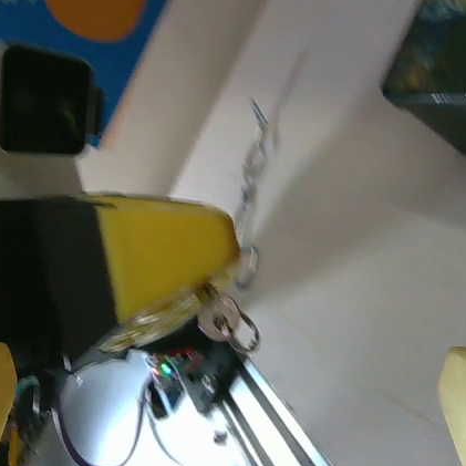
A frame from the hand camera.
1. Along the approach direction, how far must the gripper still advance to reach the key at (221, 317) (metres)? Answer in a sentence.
Counting only the direction the gripper points, the key at (221, 317) is ahead of the jaw tips by 0.041 m.
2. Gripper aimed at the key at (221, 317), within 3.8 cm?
yes
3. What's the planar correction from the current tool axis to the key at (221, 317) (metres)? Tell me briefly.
You'd move 0.002 m left and 0.021 m down.
